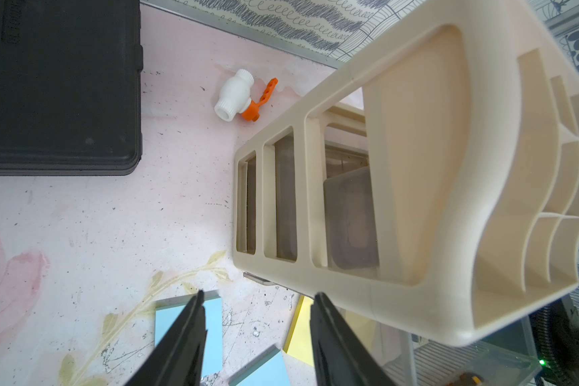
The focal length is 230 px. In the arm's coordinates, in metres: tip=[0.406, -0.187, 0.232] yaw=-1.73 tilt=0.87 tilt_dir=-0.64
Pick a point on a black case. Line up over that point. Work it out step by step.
Black case: pixel (43, 50)
Where the gripper would land: (175, 268)
Offset right in the image ≈ -0.139 m
Offset up in the image ≈ 0.180 m
Image right, in the arm's axes = (cos(yaw), sin(yaw)) = (cos(-1.73), sin(-1.73)) = (-0.159, -0.987)
Image up, in the arm's axes = (-sin(yaw), cos(yaw)) = (0.987, -0.159)
Move = offset right × image right + offset up × image up = -0.139 × (-0.159, -0.987) + 0.180 × (0.987, -0.159) = (0.200, 0.109) m
Goal = tip + move = (0.406, -0.187) + (0.200, 0.109) = (0.606, -0.078) m
Distance to move = √(0.200² + 0.109²) = 0.228 m
Lined up before moving (within 0.02 m)? 0.228 ≥ 0.02, so no
